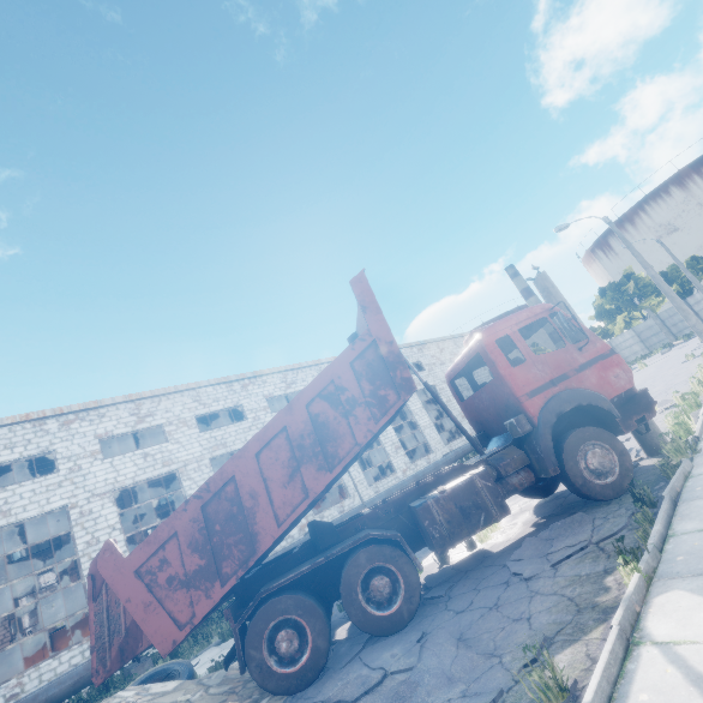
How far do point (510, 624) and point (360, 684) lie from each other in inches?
81.6

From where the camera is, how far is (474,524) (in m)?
6.11

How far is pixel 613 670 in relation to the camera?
300 cm

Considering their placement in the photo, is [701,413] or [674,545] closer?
[674,545]

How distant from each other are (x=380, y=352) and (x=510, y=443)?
314cm

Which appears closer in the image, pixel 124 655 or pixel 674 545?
pixel 674 545

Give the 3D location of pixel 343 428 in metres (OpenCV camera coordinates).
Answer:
(-0.13, 1.35, 6.67)

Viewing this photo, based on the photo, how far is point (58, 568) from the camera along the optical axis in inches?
1134

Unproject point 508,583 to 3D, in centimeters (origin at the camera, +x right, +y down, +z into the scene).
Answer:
(232, 343, 561)

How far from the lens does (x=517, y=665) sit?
12.2 feet

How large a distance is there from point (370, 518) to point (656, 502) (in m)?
4.42

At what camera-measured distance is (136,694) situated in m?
6.53

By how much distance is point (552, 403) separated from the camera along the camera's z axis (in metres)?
6.90

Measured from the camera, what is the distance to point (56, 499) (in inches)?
645

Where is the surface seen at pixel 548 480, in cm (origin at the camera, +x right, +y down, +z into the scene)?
(462, 301, 886)

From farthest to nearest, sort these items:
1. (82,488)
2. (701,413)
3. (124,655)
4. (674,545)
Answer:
(82,488) → (701,413) → (124,655) → (674,545)

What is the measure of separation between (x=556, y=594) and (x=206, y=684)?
6.26m

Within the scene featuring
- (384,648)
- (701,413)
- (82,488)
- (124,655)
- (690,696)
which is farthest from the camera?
(82,488)

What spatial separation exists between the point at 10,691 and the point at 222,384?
14.4 metres

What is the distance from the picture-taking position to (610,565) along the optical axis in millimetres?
4654

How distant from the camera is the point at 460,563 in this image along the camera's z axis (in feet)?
24.8

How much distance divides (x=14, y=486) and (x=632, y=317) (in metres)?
63.2

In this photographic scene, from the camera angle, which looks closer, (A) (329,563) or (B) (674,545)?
(B) (674,545)
